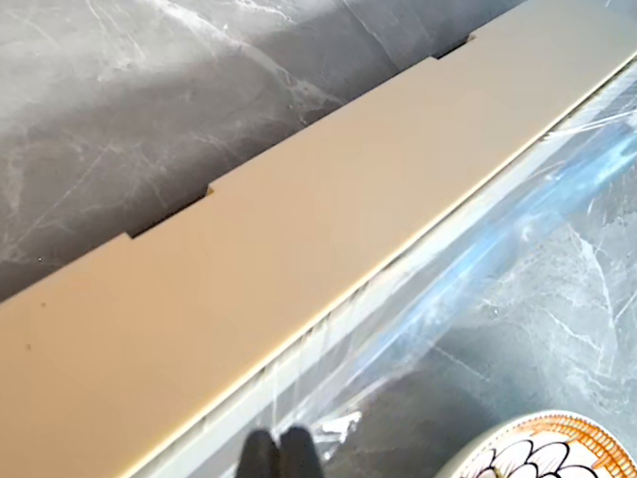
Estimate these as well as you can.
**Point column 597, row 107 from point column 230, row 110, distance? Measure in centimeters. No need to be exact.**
16 cm

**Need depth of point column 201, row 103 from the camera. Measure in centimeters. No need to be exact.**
24 cm

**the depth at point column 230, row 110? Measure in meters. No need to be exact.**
0.25 m

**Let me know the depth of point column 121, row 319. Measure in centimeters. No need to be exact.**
18 cm

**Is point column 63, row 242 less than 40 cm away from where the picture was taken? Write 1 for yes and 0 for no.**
1

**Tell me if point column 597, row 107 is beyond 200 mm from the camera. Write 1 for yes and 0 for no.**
1

